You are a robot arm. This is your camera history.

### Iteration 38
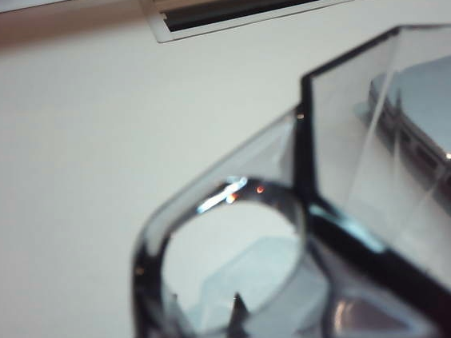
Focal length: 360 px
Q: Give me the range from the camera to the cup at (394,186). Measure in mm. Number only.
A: 178
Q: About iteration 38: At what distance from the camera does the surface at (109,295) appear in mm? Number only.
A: 152
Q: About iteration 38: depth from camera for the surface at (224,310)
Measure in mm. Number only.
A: 142

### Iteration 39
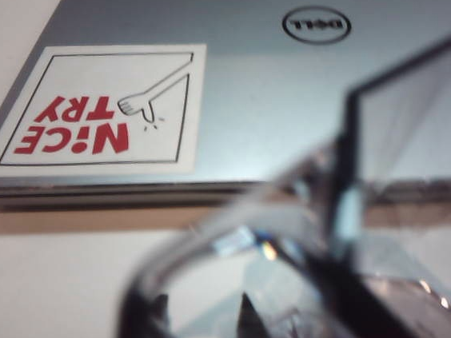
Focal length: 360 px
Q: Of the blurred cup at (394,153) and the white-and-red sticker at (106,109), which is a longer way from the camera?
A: white-and-red sticker
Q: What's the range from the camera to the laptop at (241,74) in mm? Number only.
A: 187

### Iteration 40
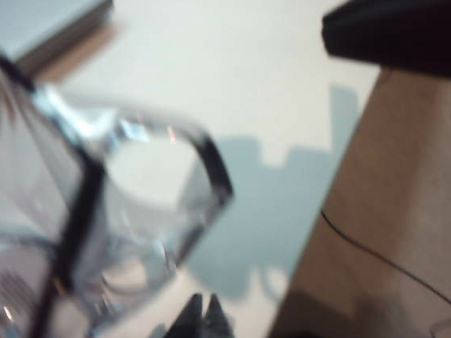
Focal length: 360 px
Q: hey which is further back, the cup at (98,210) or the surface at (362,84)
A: surface at (362,84)
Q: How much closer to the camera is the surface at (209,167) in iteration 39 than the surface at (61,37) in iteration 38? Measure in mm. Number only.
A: 189
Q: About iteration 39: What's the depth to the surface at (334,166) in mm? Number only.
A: 150
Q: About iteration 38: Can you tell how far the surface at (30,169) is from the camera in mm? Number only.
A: 213
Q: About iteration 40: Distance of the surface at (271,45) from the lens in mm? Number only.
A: 238
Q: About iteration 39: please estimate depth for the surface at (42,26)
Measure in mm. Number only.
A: 260
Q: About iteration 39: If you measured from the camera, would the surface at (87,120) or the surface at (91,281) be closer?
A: surface at (91,281)
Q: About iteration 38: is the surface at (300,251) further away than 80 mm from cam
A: Yes
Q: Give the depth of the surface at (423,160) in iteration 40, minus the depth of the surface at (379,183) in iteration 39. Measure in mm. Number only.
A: 1034
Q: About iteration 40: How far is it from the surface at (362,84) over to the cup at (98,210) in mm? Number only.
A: 180
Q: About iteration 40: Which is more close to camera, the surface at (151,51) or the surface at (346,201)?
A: surface at (151,51)
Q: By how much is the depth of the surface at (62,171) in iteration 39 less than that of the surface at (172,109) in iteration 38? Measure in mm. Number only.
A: 90
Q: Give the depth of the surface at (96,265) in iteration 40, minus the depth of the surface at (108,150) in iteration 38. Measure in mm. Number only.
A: -68
